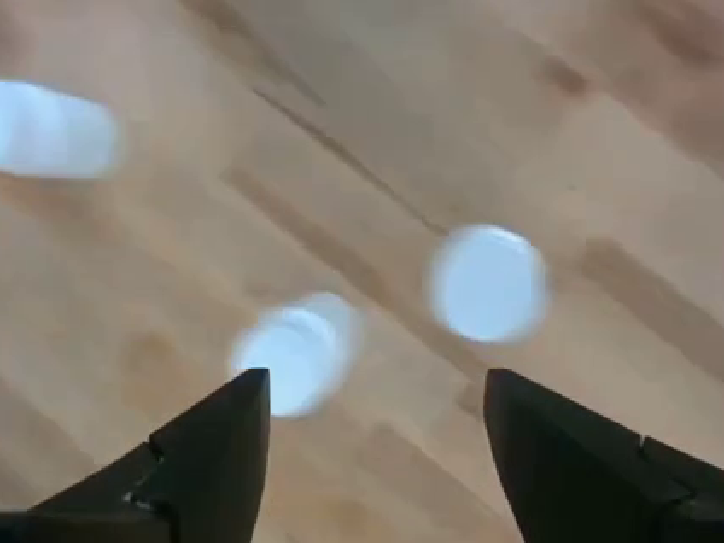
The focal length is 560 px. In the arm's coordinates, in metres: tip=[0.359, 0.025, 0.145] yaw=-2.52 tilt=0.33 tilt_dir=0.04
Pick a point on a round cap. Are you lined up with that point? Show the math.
Round cap: pixel (485, 284)
Where the gripper would land: (452, 286)
Gap right in the picture ≈ 0.016 m
Gap up in the picture ≈ 0.011 m
Picture right, in the arm's axes = (cos(yaw), sin(yaw)) = (cos(-2.52), sin(-2.52)) = (-0.813, -0.582)
Picture up, in the arm's axes = (-sin(yaw), cos(yaw)) = (0.582, -0.813)
Move = gap right × picture right + gap up × picture up = 0.016 × (-0.813, -0.582) + 0.011 × (0.582, -0.813) = (-0.007, -0.018) m
New position = tip + move = (0.359, 0.025) + (-0.007, -0.018) = (0.352, 0.007) m
Length of the move = √((-0.007)² + (-0.018)²) = 0.019 m
Lined up (within 0.02 m)? 0.019 < 0.02, so yes
